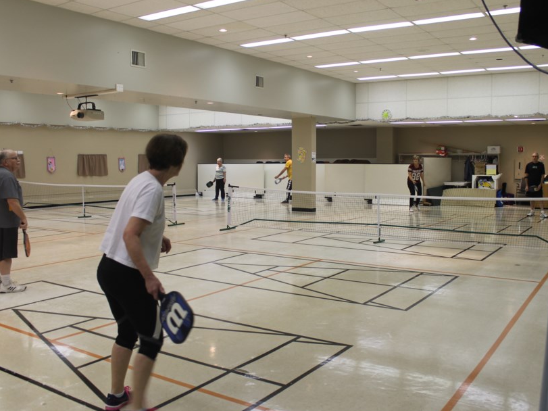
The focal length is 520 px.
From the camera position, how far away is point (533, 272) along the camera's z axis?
7489mm

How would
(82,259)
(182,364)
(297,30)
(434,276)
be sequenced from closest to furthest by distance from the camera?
(182,364) → (434,276) → (82,259) → (297,30)

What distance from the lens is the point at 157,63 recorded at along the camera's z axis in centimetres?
1098

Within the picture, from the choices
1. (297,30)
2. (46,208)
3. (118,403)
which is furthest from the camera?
(46,208)

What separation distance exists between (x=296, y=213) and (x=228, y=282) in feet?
31.8

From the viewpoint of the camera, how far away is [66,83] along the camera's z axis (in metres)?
9.42

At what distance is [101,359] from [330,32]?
8708 mm

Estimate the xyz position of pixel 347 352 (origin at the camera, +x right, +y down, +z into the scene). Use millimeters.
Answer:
(609, 1216, 4337)

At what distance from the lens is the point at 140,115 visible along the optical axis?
2218 centimetres

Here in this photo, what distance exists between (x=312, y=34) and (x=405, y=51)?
2.79m

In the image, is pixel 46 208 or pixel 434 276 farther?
pixel 46 208

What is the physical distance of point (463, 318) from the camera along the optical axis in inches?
208

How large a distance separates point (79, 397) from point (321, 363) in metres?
1.78

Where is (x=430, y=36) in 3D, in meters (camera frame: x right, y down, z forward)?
(3.36, -3.64, 11.22)

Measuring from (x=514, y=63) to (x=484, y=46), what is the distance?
2.53 metres

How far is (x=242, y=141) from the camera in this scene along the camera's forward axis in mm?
26702

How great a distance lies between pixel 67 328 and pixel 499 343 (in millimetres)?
3948

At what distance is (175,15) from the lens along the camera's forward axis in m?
9.77

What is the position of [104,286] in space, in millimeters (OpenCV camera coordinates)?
(-972, 463, 3018)

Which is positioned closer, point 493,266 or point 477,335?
point 477,335

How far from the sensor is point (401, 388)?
3.65 m

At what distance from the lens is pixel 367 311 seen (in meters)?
5.52
